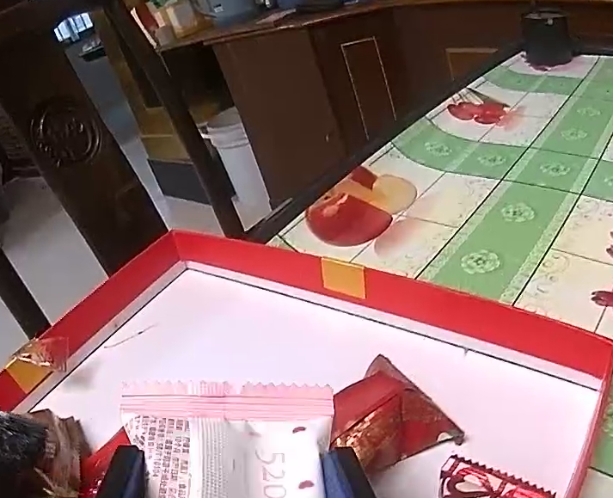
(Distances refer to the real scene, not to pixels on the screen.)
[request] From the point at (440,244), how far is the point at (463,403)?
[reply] 12.9 cm.
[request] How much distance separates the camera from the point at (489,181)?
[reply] 36.6 cm.
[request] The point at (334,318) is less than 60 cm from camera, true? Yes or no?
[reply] Yes.
